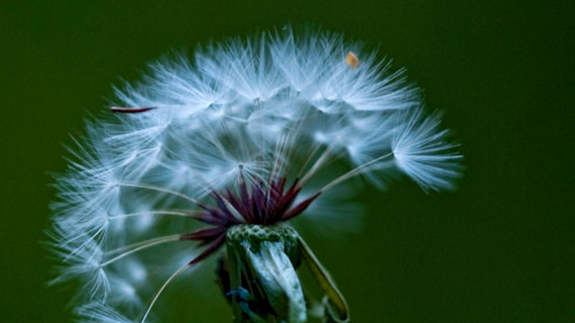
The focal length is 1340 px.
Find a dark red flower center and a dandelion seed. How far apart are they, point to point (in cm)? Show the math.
Dark red flower center: at (246, 210), depth ≈ 11.9 cm
Dandelion seed: at (232, 186), depth ≈ 12.3 cm
Offset in the image plane ≈ 0.3 cm
Depth offset = 12.3 − 11.9 = 0.4 cm
Total distance = √(offset in the image plane² + depth offset²) = √(0.3² + 0.4²) = 0.5 cm
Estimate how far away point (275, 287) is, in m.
0.113
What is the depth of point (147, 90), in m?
0.125
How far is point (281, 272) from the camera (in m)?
0.113
